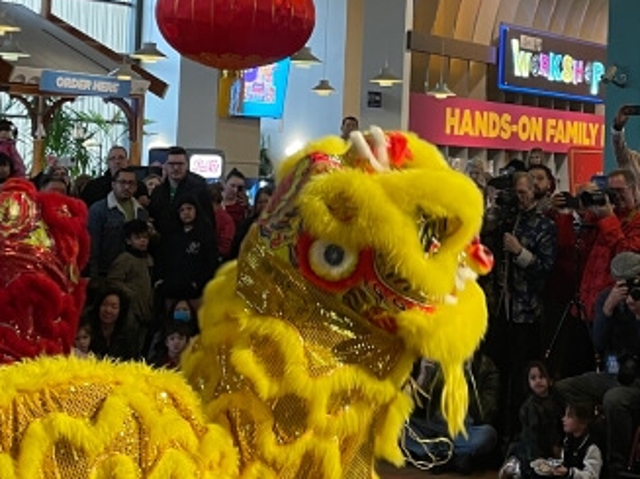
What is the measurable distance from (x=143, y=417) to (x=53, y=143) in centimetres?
1440

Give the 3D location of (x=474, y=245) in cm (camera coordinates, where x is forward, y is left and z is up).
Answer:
(287, -33, -1)

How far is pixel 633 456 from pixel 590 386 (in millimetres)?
407

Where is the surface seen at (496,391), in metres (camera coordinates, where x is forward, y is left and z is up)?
(6.98, -0.92, -0.79)

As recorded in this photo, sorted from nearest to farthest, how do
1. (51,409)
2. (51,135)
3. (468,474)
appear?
(51,409)
(468,474)
(51,135)

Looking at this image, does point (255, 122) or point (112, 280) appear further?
point (255, 122)

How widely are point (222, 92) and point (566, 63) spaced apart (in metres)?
11.9

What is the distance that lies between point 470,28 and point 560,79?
245 cm

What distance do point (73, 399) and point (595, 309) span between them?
14.0ft

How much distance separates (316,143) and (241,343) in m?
0.46

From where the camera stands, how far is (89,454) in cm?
250

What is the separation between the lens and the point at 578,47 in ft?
69.4

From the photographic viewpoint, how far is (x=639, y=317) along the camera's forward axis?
6.19 metres

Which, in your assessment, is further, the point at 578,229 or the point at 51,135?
the point at 51,135

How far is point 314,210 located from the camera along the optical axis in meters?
2.69

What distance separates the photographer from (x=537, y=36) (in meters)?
19.9

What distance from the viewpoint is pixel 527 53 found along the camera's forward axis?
64.7 ft

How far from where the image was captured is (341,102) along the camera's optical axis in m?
18.7

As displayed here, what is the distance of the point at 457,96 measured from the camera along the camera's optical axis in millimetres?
18216

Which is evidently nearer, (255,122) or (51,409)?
(51,409)

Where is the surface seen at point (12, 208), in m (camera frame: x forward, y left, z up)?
(4.49, 1.01, 0.11)

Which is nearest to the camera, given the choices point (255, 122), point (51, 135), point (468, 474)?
point (468, 474)

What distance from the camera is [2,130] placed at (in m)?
11.5
